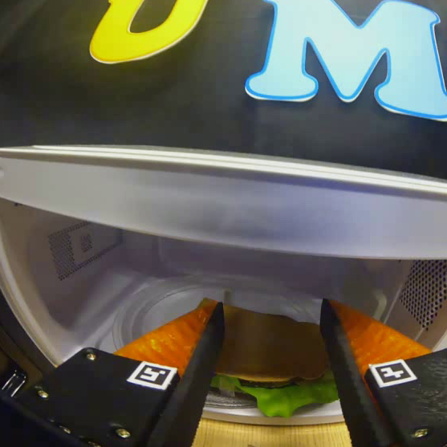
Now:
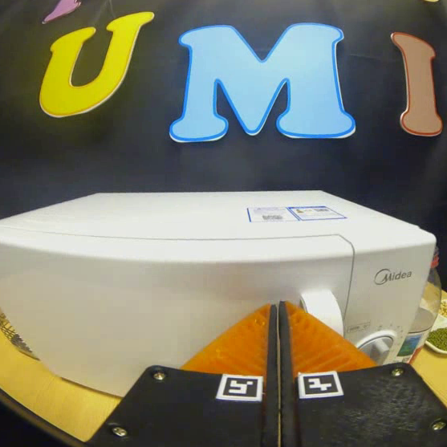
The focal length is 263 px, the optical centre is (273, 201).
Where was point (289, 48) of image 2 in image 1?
[386, 20]
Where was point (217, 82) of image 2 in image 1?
[308, 40]
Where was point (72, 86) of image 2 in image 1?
[131, 33]
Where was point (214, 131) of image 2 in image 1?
[301, 91]
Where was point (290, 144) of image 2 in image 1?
[385, 119]
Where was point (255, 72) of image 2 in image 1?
[351, 36]
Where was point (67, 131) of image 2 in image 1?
[117, 79]
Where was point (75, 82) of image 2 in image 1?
[134, 29]
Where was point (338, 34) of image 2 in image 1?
[434, 16]
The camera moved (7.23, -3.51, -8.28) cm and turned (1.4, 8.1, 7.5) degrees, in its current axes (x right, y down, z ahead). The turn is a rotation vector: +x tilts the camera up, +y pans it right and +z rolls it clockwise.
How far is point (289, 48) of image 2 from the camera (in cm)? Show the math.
In image 1: (386, 20)
Lens distortion: too large to triangulate
Depth ~ 44.1 cm
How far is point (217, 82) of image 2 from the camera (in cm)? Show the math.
In image 1: (308, 40)
Lens distortion: too large to triangulate
Depth ~ 44.3 cm
